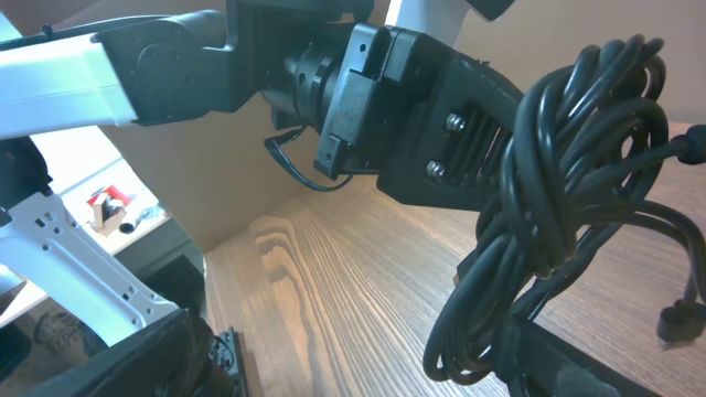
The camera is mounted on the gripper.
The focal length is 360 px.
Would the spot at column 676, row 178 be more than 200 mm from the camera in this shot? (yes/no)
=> yes
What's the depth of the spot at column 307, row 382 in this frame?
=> ~468 mm
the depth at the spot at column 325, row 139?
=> ~151 mm
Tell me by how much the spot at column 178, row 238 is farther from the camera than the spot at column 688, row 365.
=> ~1899 mm
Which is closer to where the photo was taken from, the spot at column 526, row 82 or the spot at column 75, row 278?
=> the spot at column 75, row 278
